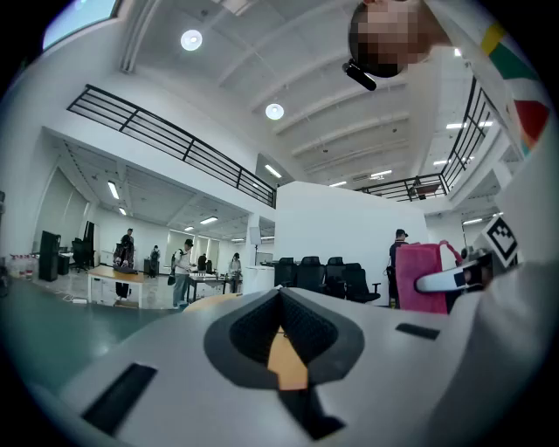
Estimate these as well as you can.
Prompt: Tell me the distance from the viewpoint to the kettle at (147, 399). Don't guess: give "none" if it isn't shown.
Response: none

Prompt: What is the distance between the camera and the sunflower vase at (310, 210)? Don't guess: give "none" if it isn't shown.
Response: none

Prompt: Where in the image can you see a white wall? Don't guess: give "none" if it isn't shown.
Response: (350, 217)

Prompt: Is a black balcony railing visible? (Y/N)
Response: Y

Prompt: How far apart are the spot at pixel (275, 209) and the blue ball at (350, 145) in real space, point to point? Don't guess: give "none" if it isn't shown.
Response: none

